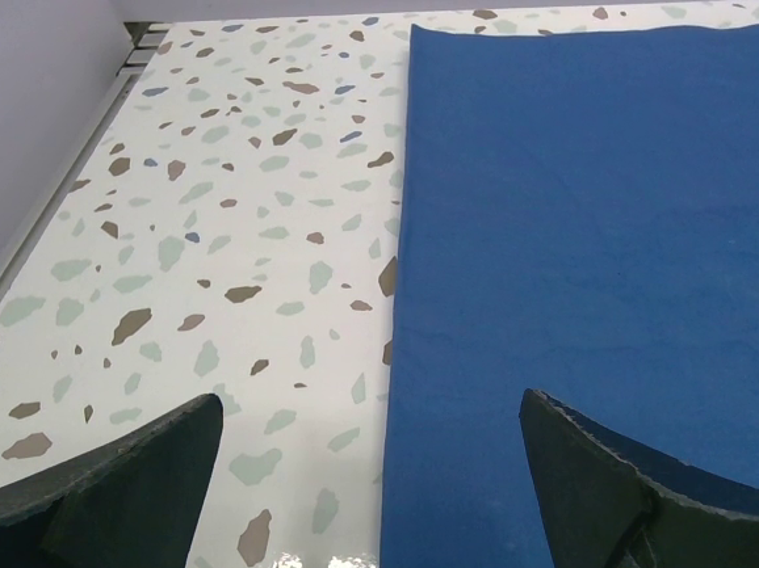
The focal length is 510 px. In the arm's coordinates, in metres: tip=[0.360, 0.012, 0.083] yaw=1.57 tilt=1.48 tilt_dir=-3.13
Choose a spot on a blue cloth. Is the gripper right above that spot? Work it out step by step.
Blue cloth: at (607, 245)
Where the gripper would land: (394, 484)
Offset right in the picture: about 0.111 m
Offset up in the picture: about 0.120 m
Picture right, in the arm's axes = (cos(yaw), sin(yaw)) = (cos(1.57), sin(1.57)) = (0.001, 1.000)
Picture up, in the arm's axes = (-sin(yaw), cos(yaw)) = (-1.000, 0.001)
Move = offset right * picture right + offset up * picture up = 0.111 * (0.001, 1.000) + 0.120 * (-1.000, 0.001) = (-0.120, 0.111) m
Target = tip + move = (0.360, 0.012) + (-0.120, 0.111) = (0.240, 0.123) m
Distance to move = sqrt((-0.120)^2 + 0.111^2) = 0.163 m
Lined up (within 0.02 m)? 0.163 >= 0.02, so no
